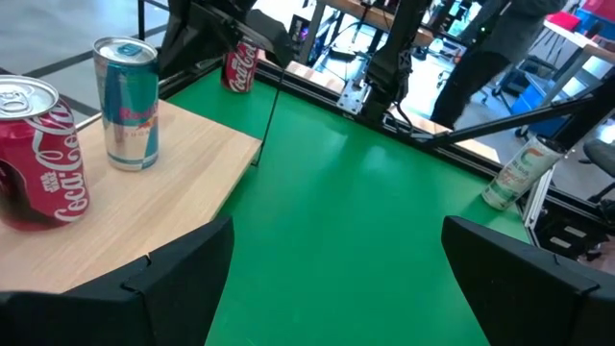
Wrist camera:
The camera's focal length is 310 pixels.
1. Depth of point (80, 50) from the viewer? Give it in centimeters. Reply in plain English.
Point (80, 50) is at a depth of 211.2cm.
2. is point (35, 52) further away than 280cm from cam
no
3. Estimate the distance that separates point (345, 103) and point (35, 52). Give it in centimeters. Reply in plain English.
The vector from point (345, 103) to point (35, 52) has a length of 224.4cm.
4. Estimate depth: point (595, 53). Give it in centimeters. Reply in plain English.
From the lens, point (595, 53) is about 292.7cm away.
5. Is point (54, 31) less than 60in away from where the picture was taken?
no
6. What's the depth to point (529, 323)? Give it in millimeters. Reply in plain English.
Relative to the camera, point (529, 323) sits at a depth of 70mm.
